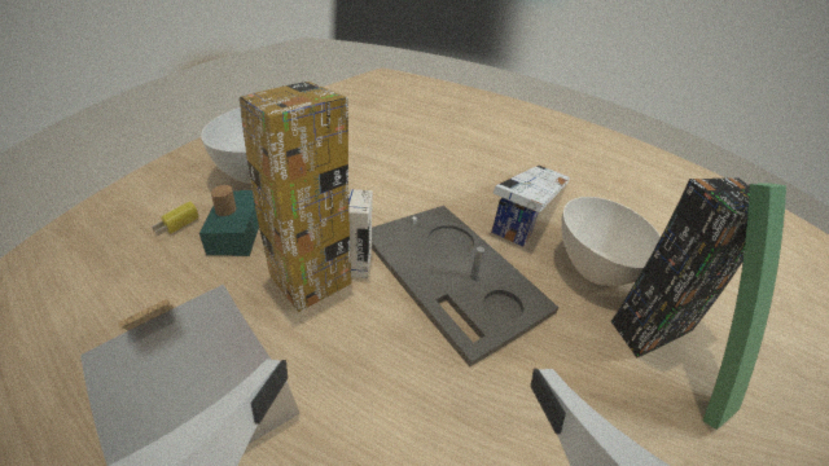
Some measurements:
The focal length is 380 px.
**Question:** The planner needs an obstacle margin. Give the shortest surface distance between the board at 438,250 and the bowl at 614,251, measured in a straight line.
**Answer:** 4.9 cm

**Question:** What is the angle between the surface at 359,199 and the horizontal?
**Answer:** 0°

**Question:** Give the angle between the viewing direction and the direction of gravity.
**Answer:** 52°

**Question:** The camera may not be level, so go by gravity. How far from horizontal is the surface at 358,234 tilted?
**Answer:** 90°

